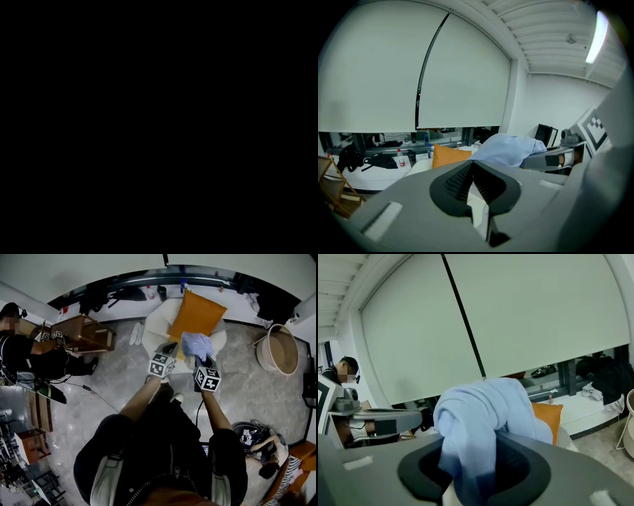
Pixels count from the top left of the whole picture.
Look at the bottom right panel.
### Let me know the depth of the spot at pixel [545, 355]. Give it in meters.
0.778

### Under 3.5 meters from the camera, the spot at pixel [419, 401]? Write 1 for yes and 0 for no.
1

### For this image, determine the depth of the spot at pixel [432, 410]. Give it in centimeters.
133.6

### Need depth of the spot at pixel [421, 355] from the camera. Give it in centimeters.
108.4

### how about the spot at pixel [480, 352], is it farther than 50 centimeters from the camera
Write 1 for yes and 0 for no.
1

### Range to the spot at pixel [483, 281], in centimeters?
71.1

